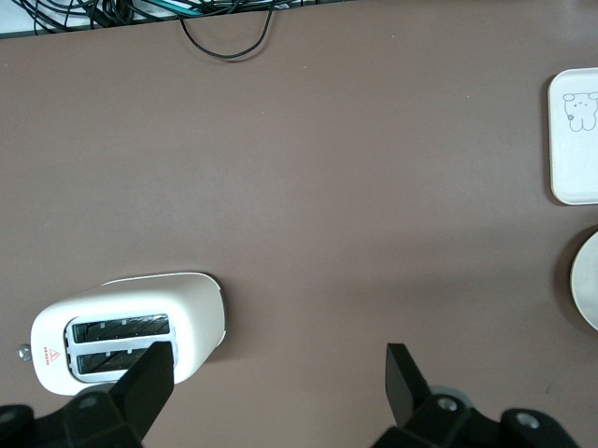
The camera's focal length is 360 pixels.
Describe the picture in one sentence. A white toaster sits on a plain brownish surface near black gripper fingers, with dark cables along the top and two white items at the right edge.
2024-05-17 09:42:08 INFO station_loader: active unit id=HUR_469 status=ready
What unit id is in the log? The unit id is HUR_469.
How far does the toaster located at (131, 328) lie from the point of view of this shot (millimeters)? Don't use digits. Five hundred eighteen millimetres.
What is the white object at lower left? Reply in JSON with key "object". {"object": "toaster"}
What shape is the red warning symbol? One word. Triangle
